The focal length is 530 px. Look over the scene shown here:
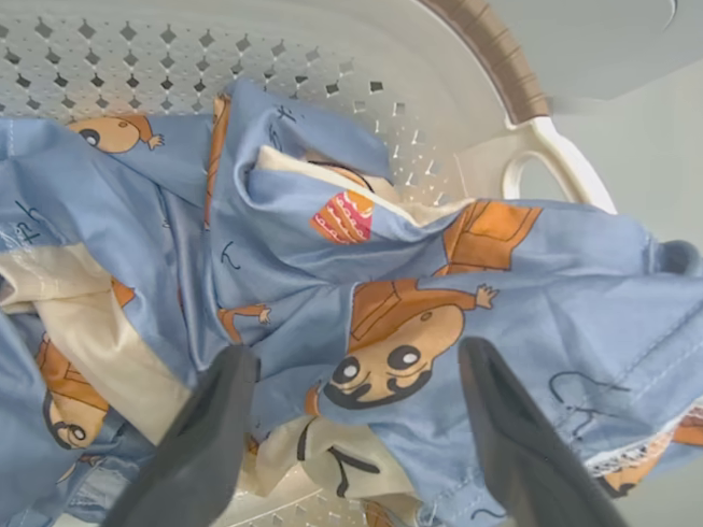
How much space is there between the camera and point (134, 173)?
0.200 meters

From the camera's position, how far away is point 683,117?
1.353 ft

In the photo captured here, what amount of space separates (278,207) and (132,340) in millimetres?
74

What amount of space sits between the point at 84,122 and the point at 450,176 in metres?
0.142

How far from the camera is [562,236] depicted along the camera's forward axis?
0.140 metres

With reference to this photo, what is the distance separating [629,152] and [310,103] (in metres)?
0.283

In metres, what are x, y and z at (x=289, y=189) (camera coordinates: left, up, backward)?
(0.018, 0.022, -0.157)

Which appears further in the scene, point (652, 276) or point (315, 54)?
point (315, 54)

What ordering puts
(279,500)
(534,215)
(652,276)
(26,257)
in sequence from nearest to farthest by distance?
(652,276) → (534,215) → (26,257) → (279,500)

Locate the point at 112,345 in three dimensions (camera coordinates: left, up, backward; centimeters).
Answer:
(8.3, -2.9, -18.1)

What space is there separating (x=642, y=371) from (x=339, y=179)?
3.75 inches

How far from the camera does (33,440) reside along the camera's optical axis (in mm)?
182

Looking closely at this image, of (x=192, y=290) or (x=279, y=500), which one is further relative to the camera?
(x=279, y=500)

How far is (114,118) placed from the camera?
20.9 cm

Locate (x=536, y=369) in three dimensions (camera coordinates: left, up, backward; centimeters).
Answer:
(-4.6, -2.6, -13.0)

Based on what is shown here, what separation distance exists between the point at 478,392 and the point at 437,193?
0.125 meters

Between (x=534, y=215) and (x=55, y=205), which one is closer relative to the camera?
(x=534, y=215)

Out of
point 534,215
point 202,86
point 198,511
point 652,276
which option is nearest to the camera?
point 198,511

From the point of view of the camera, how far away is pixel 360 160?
0.626 feet

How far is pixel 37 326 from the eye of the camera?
7.22 inches

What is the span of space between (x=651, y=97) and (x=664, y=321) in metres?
0.350

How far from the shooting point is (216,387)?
0.291 feet

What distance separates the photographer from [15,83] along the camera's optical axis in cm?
17.7
